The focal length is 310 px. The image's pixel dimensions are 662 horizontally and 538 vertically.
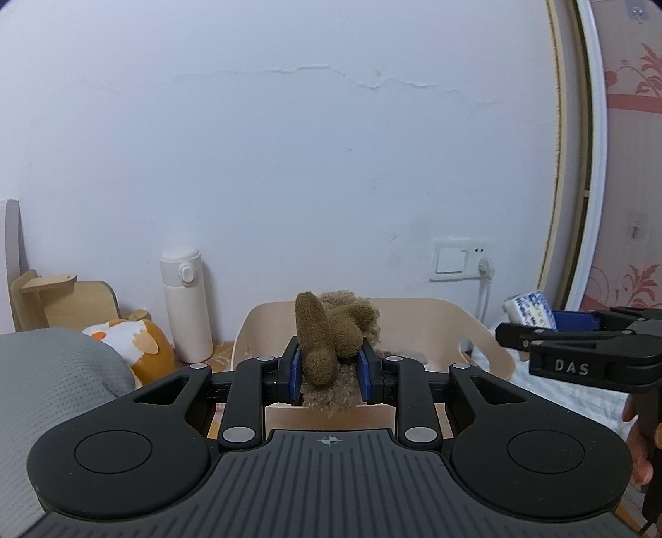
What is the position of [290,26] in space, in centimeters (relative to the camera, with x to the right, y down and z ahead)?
(-6.4, -38.9, 37.5)

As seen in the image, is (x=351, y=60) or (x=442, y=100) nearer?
(x=351, y=60)

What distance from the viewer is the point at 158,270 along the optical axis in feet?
1.485

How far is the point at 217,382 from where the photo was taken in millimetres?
93

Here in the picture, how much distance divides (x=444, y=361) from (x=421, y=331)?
0.060 meters

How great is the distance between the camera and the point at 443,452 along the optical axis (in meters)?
0.056

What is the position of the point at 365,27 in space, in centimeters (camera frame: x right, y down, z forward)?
(6.1, -41.4, 40.2)

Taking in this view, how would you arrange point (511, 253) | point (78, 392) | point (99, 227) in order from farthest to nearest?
point (511, 253) → point (99, 227) → point (78, 392)

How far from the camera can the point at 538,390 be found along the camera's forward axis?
0.394 m

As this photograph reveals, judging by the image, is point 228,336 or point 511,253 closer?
point 228,336

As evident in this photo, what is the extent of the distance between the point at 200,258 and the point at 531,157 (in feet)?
2.378

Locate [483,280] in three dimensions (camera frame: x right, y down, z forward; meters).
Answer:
(0.352, 0.023, 0.647)

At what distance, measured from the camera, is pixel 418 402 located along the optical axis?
7.4 cm

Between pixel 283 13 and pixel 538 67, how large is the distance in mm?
611

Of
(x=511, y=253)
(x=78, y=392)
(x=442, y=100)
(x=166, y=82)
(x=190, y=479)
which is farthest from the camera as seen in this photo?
(x=511, y=253)

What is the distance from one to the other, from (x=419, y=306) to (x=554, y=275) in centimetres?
56.5

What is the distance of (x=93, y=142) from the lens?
35.1cm

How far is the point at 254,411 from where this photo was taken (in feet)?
0.230

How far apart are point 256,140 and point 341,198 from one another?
0.167 metres

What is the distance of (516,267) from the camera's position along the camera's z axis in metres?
0.670

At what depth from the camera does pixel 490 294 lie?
2.195 ft

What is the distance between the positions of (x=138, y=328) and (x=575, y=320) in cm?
47.2

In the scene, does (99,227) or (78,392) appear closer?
(78,392)
